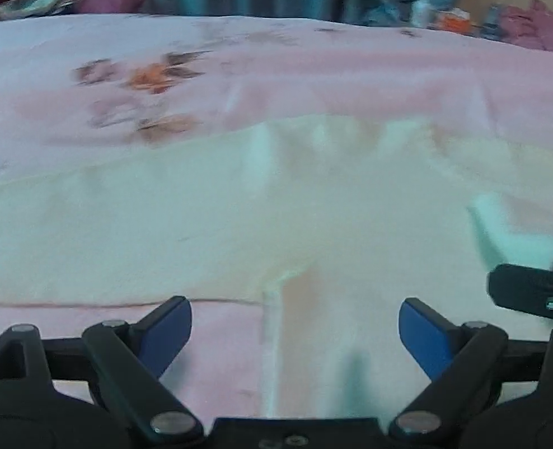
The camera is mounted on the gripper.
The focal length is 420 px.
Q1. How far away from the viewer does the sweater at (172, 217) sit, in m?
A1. 0.263 metres, roughly.

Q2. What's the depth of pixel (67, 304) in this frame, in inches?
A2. Somewhere near 8.5 inches.

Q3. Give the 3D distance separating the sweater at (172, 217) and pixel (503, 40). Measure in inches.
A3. They're about 59.1 inches apart.

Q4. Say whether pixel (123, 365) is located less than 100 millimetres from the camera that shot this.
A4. Yes.

